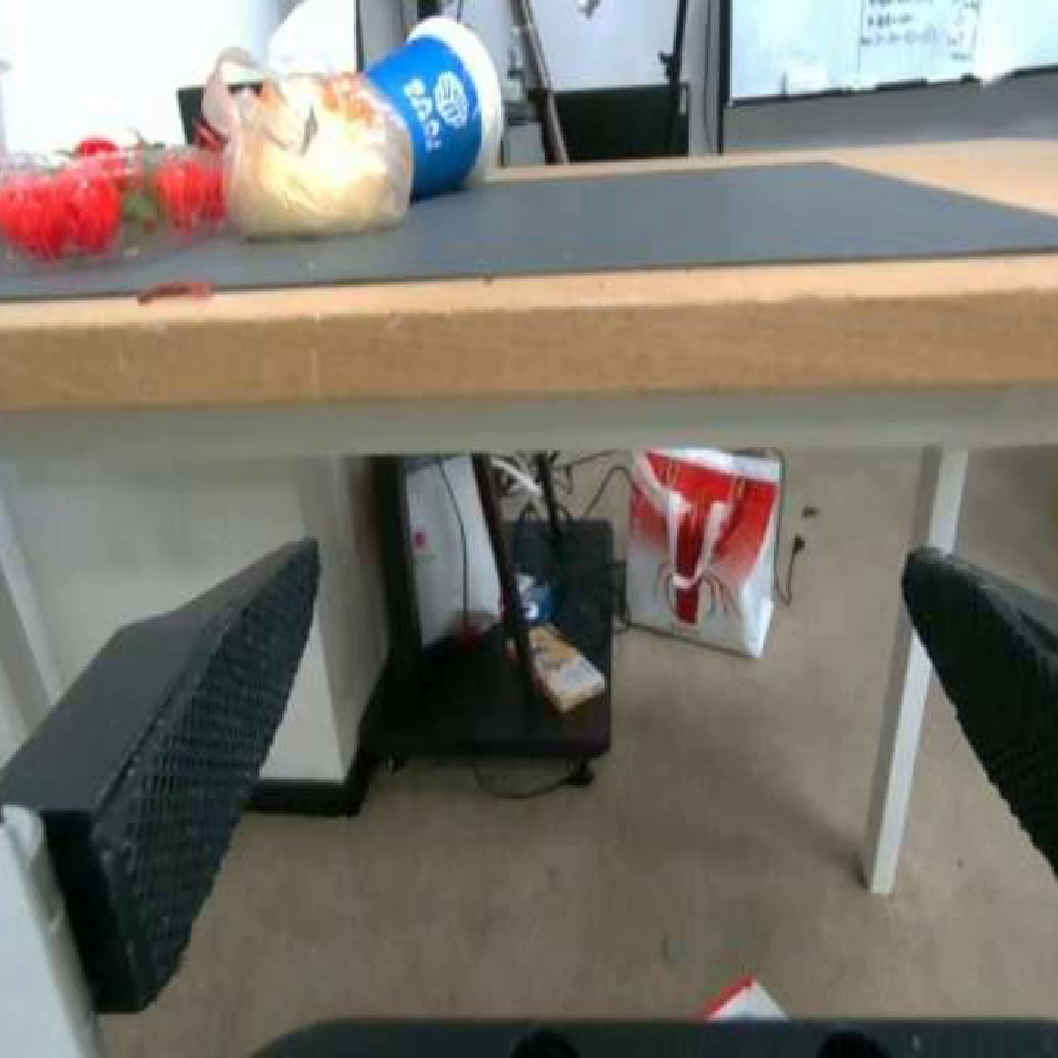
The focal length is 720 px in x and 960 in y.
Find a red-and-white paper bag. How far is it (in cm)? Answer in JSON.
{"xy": [700, 566], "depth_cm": 134.5}
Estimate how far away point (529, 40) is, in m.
2.364
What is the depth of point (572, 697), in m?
1.161
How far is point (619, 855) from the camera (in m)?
1.029
